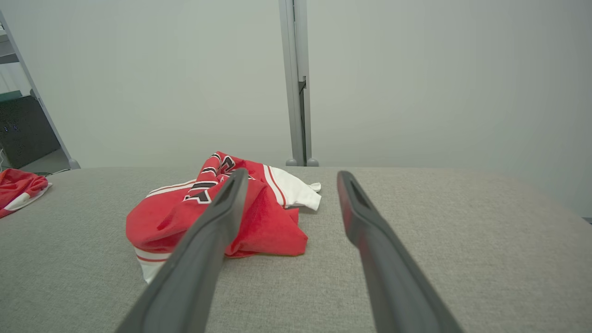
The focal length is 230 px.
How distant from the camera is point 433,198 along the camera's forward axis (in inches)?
12.73

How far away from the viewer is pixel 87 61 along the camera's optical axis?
718 millimetres

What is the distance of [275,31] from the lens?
0.591 m

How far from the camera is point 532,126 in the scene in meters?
0.575

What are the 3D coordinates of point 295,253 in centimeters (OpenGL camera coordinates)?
(0.1, -9.6, -24.2)

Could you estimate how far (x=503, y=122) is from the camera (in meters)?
0.587

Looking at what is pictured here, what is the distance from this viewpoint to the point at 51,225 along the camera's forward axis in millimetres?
321

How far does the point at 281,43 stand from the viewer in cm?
60.1

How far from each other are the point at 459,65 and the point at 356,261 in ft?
1.907

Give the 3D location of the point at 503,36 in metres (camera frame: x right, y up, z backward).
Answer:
(0.488, 0.297, -0.506)

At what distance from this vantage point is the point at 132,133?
817 mm

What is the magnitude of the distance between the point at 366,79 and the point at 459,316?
555 mm

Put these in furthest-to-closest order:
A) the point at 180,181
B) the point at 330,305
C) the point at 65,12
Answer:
the point at 65,12, the point at 180,181, the point at 330,305

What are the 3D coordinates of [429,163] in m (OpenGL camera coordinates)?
(0.404, 0.001, -0.675)

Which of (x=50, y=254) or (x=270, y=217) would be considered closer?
(x=270, y=217)

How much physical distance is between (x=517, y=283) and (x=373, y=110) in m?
0.512

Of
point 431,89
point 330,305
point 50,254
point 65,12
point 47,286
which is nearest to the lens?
point 330,305

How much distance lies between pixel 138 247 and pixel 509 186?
505 mm

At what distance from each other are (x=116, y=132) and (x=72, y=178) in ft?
1.335

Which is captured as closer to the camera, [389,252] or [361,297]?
[389,252]

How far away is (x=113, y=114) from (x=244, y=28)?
0.583 metres

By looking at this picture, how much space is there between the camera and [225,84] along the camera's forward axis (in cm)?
67.6

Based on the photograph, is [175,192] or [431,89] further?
[431,89]
